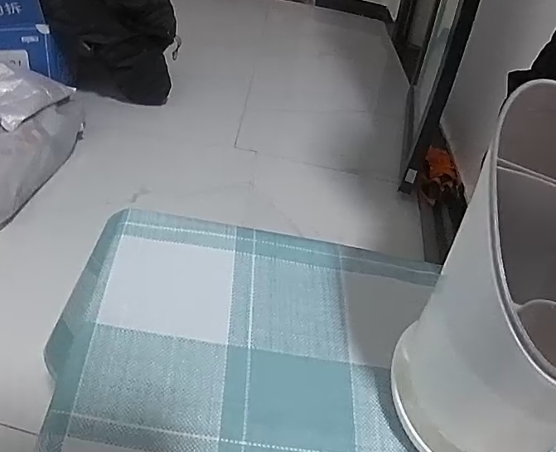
Looking through the camera, the point at 342,210 is about 110.9 cm away.
Looking through the camera, the point at 104,340 is about 26.0 cm away.
Looking through the camera, the point at 387,125 is about 146.6 cm away.
